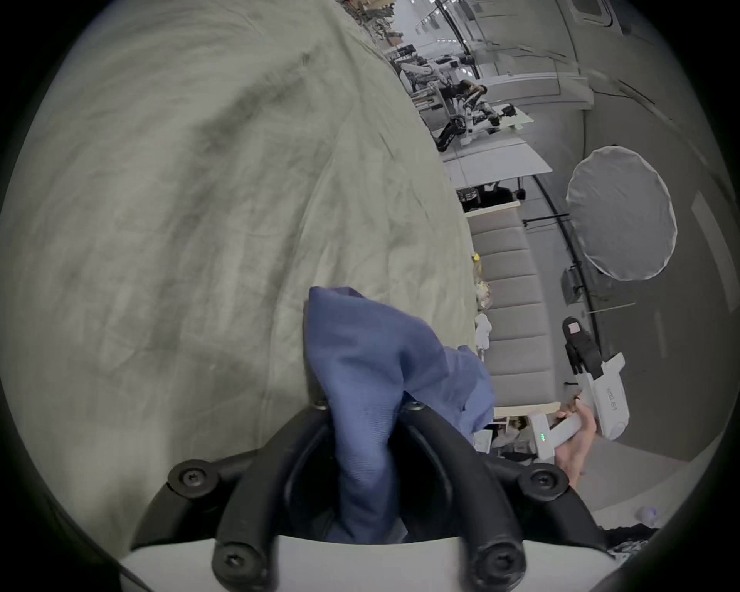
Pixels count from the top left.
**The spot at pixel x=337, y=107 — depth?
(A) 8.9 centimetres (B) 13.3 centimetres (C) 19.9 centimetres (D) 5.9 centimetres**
B

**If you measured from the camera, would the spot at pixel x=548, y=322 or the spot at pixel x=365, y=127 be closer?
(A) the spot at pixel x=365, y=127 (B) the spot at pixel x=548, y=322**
A

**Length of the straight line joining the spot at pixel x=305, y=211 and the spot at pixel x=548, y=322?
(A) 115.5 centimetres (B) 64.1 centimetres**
A

